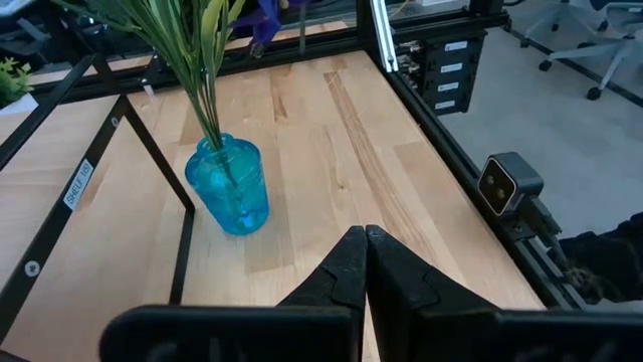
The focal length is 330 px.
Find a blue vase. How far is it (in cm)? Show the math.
Location: (224, 172)
Endpoints: (196, 190), (263, 179)
Size in the image = sqrt((263 - 196)^2 + (190 - 179)^2) = 68 px
Real size ≈ 6.2 cm
Depth = focal length * real size / size in the image = 330 * 6.2 / 68 = 30.1 cm
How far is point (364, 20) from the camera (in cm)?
60.2
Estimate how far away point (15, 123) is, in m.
0.252
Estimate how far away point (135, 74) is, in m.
0.626
